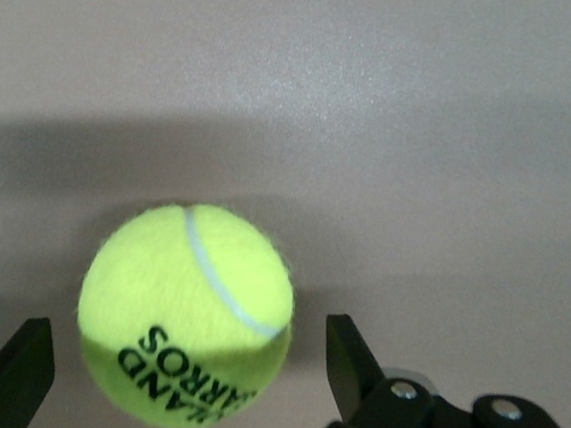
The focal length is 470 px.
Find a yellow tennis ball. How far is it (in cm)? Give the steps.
Position in the image: (187, 295)
Edges: (78, 317), (290, 317)
Span in pixels = 290 − 78 = 212 px
True span ≈ 6.4 cm
Depth = focal length × true span / span in pixels = 470 × 6.4 / 212 = 14.2 cm
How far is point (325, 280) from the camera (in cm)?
18.4
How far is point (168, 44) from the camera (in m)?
0.18
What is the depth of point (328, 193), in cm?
18.2
